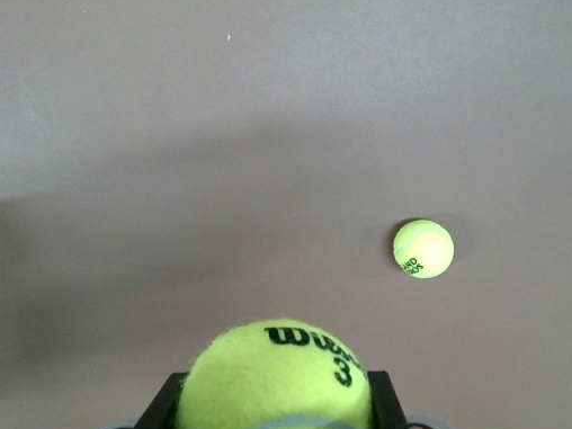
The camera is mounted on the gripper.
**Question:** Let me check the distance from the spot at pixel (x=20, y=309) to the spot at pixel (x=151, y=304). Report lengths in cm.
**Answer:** about 17.1 cm

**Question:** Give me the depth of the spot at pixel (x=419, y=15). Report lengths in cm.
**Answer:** about 46.1 cm

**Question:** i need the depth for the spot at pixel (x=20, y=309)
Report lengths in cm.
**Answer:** about 57.2 cm

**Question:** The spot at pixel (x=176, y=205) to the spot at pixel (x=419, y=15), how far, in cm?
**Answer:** about 34.5 cm

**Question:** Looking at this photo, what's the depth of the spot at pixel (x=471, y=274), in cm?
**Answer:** about 53.4 cm

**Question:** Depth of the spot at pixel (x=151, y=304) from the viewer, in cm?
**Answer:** about 56.3 cm

